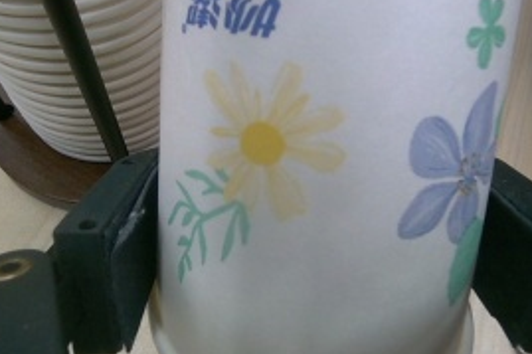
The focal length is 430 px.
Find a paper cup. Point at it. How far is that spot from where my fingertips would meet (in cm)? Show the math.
Where the fingertips would meet: pixel (299, 176), depth: about 11.4 cm
Paper cup: pixel (343, 14), depth: about 4.8 cm
Ahead = object depth - fingertip depth = 4.8 - 11.4 = -6.6 cm
Right of the fingertips: about -0.1 cm
Down from the fingertips: about -2.3 cm
Straight-line distance = sqrt(ahead^2 + right^2 + down^2) = sqrt((-6.6)^2 + (-0.1)^2 + (-2.3)^2) = 7.0 cm
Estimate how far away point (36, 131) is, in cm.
16.6
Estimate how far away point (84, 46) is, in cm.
10.4
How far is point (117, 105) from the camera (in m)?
0.14
